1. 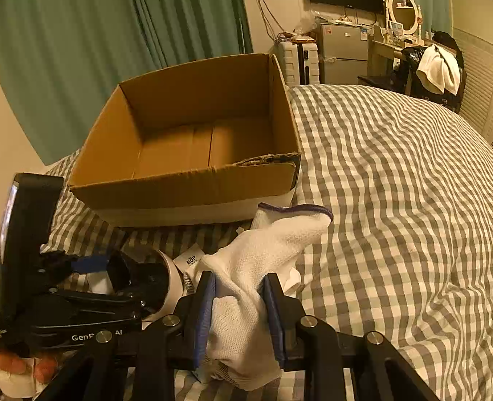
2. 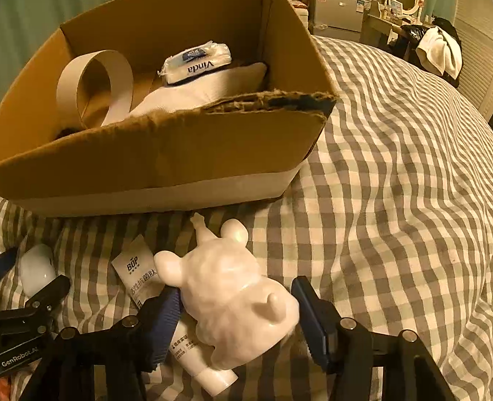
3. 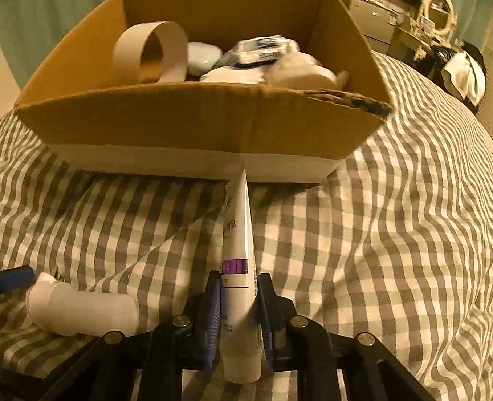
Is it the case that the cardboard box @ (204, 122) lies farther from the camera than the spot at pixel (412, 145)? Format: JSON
{"value": false}

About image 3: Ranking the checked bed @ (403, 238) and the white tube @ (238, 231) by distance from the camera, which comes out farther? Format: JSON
{"value": "checked bed"}

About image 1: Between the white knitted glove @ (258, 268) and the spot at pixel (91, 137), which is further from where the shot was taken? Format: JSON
{"value": "spot at pixel (91, 137)"}

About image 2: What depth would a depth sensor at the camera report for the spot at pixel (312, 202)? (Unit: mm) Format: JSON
{"value_mm": 135}

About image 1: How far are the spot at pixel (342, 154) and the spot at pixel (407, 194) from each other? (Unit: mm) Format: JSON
{"value_mm": 92}

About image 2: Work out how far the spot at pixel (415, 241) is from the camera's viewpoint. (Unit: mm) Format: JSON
{"value_mm": 112}

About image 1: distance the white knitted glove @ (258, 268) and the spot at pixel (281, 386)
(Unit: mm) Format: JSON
{"value_mm": 77}

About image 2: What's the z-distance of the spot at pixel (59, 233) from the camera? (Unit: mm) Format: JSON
{"value_mm": 142}

